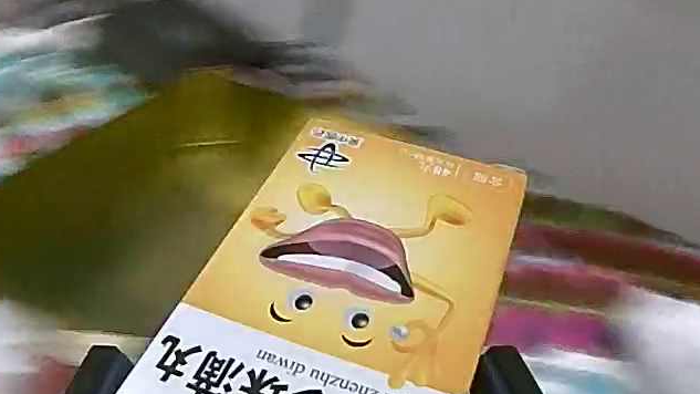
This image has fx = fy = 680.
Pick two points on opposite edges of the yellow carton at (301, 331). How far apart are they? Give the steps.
True span ≈ 4.7 cm
Edge pixels: (188, 291), (466, 391)
Apparent span = √((466 - 188)² + (391 - 291)²) = 295 px
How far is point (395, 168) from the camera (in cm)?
13.6
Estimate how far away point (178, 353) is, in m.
0.10
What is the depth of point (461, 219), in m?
0.13
